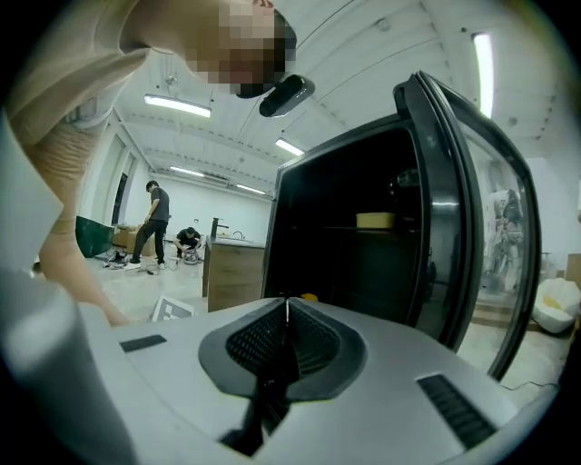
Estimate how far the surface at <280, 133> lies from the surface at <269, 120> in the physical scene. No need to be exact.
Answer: Close to 0.4 m.
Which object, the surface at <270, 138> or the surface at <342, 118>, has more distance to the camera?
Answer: The surface at <270, 138>, it's more distant.
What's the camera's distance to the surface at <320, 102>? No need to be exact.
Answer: Looks like 1.5 m.
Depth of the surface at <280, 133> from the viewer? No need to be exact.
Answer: Roughly 2.3 m.
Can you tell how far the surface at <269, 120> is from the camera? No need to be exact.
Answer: It's about 2.0 m away.
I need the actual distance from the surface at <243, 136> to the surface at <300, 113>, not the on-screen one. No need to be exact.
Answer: They're about 1.3 m apart.
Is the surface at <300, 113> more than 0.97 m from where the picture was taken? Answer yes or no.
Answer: yes
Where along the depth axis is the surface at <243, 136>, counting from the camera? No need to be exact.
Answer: About 2.4 m.
